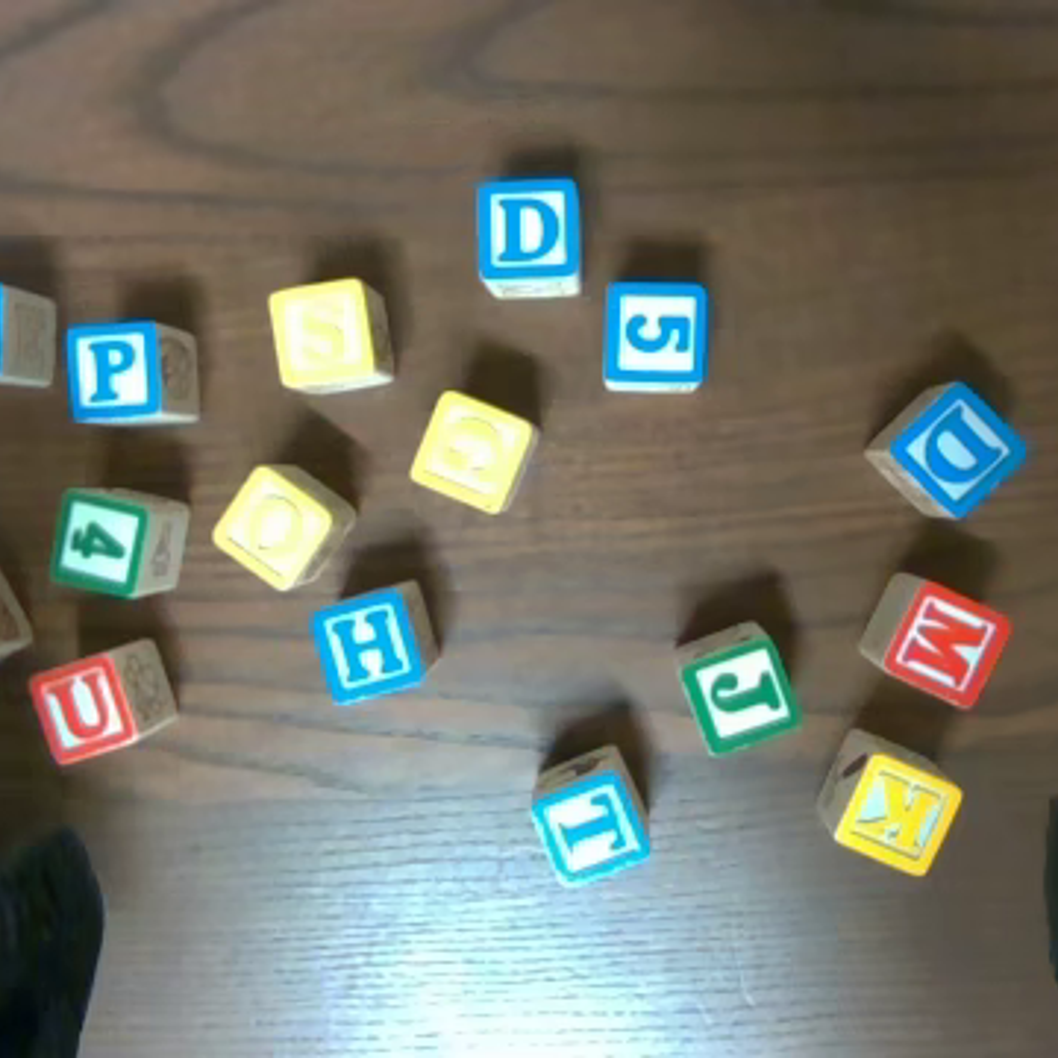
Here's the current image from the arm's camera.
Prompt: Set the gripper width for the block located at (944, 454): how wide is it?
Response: About 0.034 m across.

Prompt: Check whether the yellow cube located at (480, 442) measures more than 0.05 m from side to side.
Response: no

